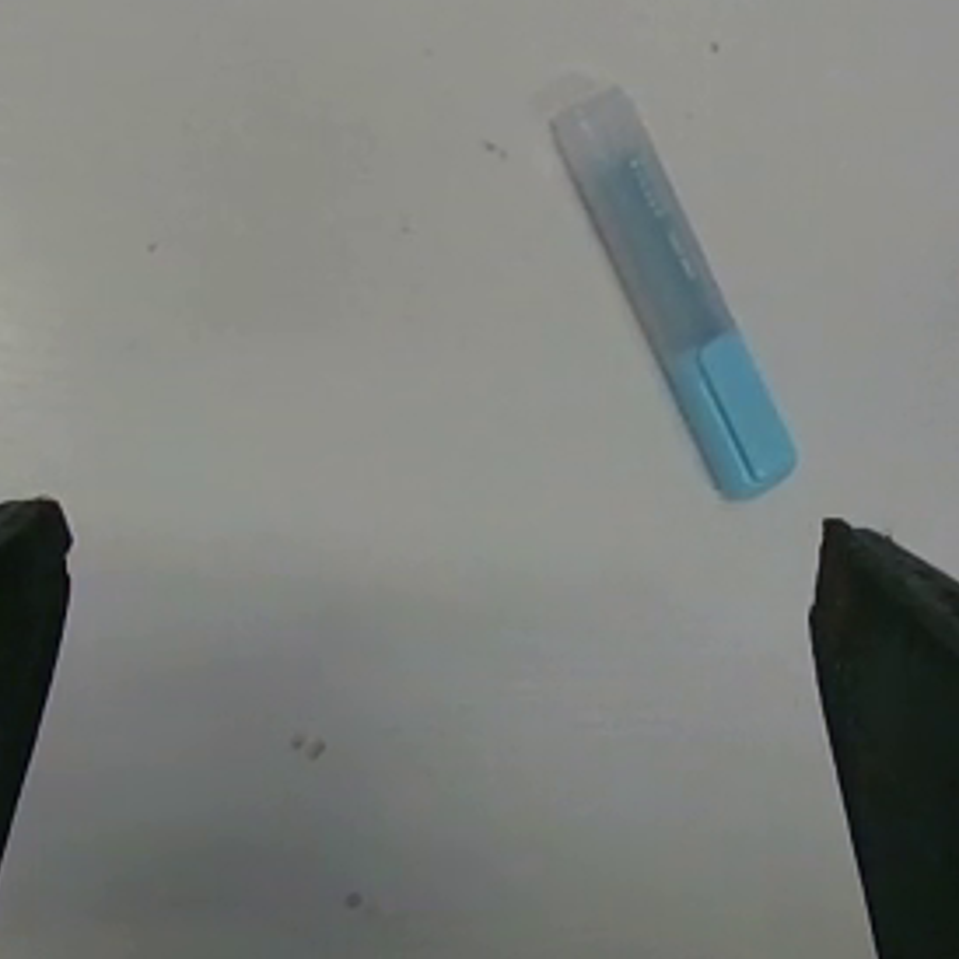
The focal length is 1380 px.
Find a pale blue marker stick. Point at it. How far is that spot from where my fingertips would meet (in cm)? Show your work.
Where the fingertips would meet: at (430, 545), depth: about 14.9 cm
Pale blue marker stick: at (722, 397), depth: about 36.8 cm
Ahead = object depth - fingertip depth = 36.8 - 14.9 = 21.9 cm
Right of the fingertips: about 6.9 cm
Down from the fingertips: about -1.5 cm
Total distance = sqrt(ahead^2 + right^2 + down^2) = sqrt(21.9^2 + 6.9^2 + (-1.5)^2) = 23.0 cm
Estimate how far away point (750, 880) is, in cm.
38.1
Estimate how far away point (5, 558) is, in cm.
13.2
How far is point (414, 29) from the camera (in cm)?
35.8
